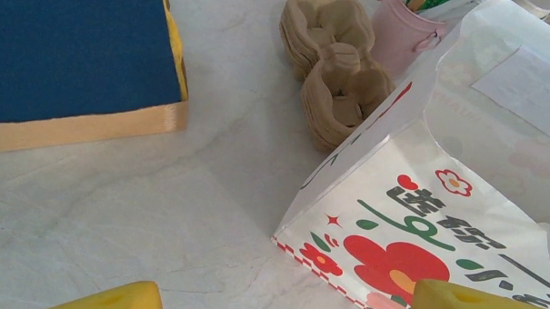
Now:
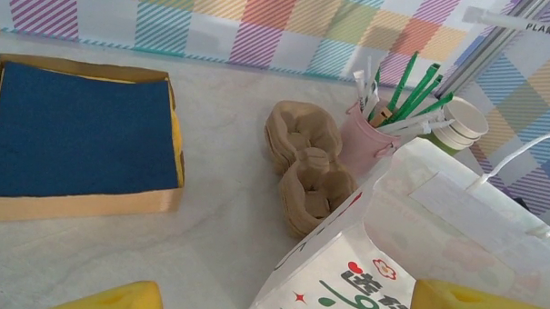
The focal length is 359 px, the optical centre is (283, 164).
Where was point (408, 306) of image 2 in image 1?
[482, 230]
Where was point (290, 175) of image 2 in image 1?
[313, 78]
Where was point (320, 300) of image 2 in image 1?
[358, 222]
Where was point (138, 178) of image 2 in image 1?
[134, 94]
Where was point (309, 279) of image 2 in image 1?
[344, 199]
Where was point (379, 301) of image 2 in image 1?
[438, 222]
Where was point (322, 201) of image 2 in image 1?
[353, 107]
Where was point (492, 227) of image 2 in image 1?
out of view
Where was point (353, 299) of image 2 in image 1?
[401, 221]
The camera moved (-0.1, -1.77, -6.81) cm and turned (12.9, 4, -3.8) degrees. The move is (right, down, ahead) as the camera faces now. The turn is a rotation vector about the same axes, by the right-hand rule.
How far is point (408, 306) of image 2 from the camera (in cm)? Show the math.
Same point in image 1: (482, 230)
Lens distortion: small
With the camera's turn undone = (482, 230) rotated by (-12.9, -4, 3.8) degrees = (456, 328)
Parallax in x = 456 - 408 = 48 px
Pixels from centre = 456 - 283 = 173 px
Depth = (focal length * move right - pixels from centre * move ahead) / parallax = (359 * (-0.1) - 173 * (-6.81)) / 48 = (-35.9 - (-1178.13)) / 48 = 1142.23 / 48 = 23.8 cm
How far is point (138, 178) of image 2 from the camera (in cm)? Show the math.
Same point in image 1: (134, 94)
Lens distortion: small
With the camera's turn undone = (134, 94) rotated by (-12.9, -4, 3.8) degrees = (110, 164)
Parallax in x = 110 - 138 = -28 px
Pixels from centre = 110 - 283 = -173 px
Depth = (focal length * move right - pixels from centre * move ahead) / parallax = (359 * (-0.1) - (-173) * (-6.81)) / (-28) = (-35.9 - 1178.13) / (-28) = -1214.03 / (-28) = 43.4 cm
